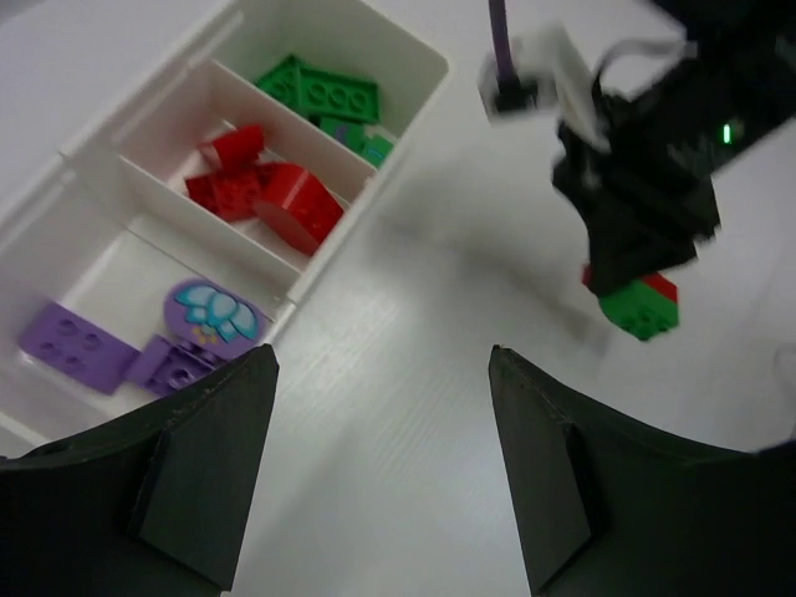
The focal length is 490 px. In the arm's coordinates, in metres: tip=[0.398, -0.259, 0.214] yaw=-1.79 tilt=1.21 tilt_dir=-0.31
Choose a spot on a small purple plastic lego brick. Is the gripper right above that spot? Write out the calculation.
Small purple plastic lego brick: at (67, 342)
Going straight down, the gripper lands at: (328, 418)
Offset right in the picture ≈ -0.156 m
Offset up in the picture ≈ 0.040 m
Picture right, in the arm's axes = (cos(yaw), sin(yaw)) = (cos(-1.79), sin(-1.79)) = (-0.217, -0.976)
Picture up, in the arm's axes = (-sin(yaw), cos(yaw)) = (0.976, -0.217)
Move = offset right · picture right + offset up · picture up = -0.156 · (-0.217, -0.976) + 0.040 · (0.976, -0.217) = (0.073, 0.144) m
Target = tip + move = (0.398, -0.259) + (0.073, 0.144) = (0.471, -0.115) m
Distance to move = √(0.073² + 0.144²) = 0.161 m
Lined up (within 0.02 m)? 0.161 ≥ 0.02, so no
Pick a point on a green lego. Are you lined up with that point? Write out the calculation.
Green lego: at (350, 133)
Going straight down, the gripper lands at: (328, 418)
Offset right in the picture ≈ 0.005 m
Offset up in the picture ≈ 0.198 m
Picture right, in the arm's axes = (cos(yaw), sin(yaw)) = (cos(-1.79), sin(-1.79)) = (-0.217, -0.976)
Picture up, in the arm's axes = (-sin(yaw), cos(yaw)) = (0.976, -0.217)
Move = offset right · picture right + offset up · picture up = 0.005 · (-0.217, -0.976) + 0.198 · (0.976, -0.217) = (0.192, -0.048) m
Target = tip + move = (0.398, -0.259) + (0.192, -0.048) = (0.590, -0.307) m
Distance to move = √(0.192² + (-0.048)²) = 0.198 m
Lined up (within 0.02 m)? 0.198 ≥ 0.02, so no
